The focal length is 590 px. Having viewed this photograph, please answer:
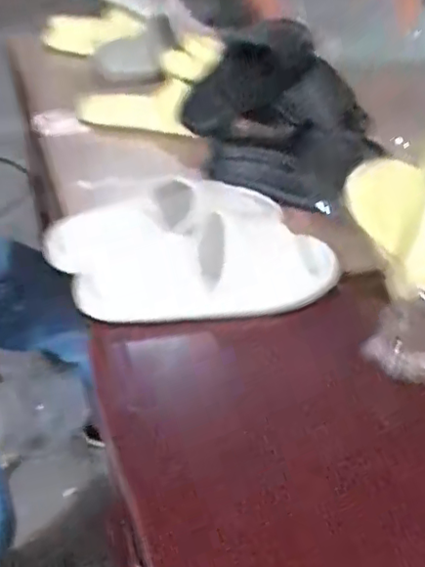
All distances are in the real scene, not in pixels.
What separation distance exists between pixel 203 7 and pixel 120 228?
4.948 ft

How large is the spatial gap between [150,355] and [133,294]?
0.27 m

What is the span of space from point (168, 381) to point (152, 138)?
413mm

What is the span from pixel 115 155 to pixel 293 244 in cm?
47.5

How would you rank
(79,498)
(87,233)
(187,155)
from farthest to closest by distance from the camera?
(79,498) > (187,155) > (87,233)

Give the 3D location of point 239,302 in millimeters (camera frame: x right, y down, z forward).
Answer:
(35, 24, 747)

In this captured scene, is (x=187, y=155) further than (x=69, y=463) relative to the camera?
No

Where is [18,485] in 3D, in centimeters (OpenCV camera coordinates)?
(-45.2, 47.0, 140.0)

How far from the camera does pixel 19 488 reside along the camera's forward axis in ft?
4.58

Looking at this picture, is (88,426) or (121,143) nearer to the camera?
(121,143)

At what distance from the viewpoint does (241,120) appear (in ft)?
3.11

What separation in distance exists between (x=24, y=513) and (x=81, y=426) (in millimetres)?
223

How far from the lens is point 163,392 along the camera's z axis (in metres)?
1.05

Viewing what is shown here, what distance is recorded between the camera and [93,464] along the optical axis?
1367 millimetres

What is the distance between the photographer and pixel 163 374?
1.03m

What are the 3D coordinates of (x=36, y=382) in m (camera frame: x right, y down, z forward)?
(-0.432, 0.244, 1.478)

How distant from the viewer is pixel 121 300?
2.497 feet

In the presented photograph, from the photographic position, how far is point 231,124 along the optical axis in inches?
37.30

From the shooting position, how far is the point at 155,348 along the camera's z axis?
1.00 metres

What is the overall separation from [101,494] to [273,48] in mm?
987

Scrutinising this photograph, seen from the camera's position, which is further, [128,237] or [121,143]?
[121,143]

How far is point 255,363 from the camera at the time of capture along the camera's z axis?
99.5cm

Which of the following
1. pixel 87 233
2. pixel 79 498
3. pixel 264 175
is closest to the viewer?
pixel 87 233
